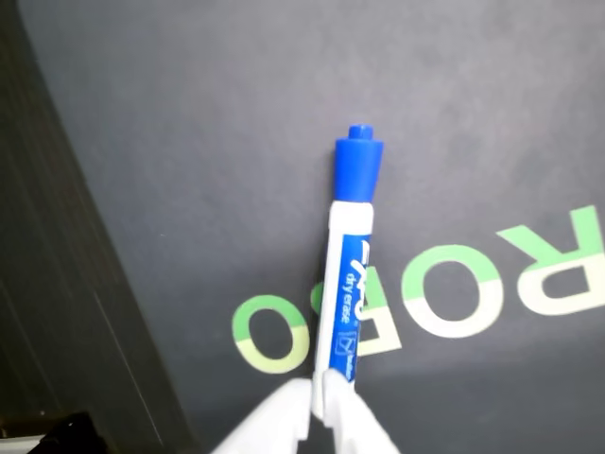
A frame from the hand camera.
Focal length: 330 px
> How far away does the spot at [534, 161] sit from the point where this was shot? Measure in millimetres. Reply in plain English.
The scene depth at the spot at [534, 161] is 121 millimeters.
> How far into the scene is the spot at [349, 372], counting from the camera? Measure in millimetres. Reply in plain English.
From the lens, the spot at [349, 372] is about 135 millimeters away.
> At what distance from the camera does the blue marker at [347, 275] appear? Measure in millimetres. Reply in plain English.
The blue marker at [347, 275] lies at roughly 126 millimeters from the camera.
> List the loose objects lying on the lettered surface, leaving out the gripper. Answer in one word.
Marker
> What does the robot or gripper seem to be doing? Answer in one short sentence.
It seems to be picking up or putting down a dry erase marker.
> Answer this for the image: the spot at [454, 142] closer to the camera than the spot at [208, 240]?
Yep
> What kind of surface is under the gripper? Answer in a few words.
Dark grey surface with large printed letters
